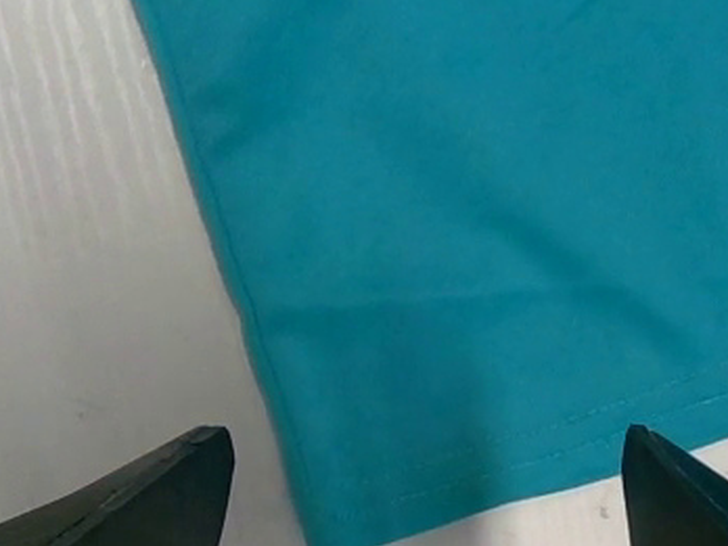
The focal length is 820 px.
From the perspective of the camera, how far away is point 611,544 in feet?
0.74

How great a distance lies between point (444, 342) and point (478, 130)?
55mm

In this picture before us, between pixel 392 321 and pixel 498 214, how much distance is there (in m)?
0.04

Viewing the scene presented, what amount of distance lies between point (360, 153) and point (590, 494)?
113 millimetres

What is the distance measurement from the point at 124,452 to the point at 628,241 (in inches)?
5.63

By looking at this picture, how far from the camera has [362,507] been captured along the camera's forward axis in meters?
0.22

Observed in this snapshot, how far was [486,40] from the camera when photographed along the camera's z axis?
20.8 centimetres

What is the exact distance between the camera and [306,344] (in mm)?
214

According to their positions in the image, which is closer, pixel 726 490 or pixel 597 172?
pixel 726 490

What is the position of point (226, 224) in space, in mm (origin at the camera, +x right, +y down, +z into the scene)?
(-33, -11, 211)

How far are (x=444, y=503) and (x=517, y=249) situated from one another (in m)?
0.07

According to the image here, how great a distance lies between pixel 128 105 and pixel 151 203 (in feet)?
0.08

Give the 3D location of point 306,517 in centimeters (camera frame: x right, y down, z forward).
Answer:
(-1.5, 6.6, 21.8)

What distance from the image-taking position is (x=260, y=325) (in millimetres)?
213

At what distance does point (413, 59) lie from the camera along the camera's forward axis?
0.21 m

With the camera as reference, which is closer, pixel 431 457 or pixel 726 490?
pixel 726 490

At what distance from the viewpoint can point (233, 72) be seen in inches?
8.12

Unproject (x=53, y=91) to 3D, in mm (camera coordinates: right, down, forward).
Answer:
(-72, -42, 207)

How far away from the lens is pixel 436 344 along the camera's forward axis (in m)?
0.21

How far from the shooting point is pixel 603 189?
0.701 ft
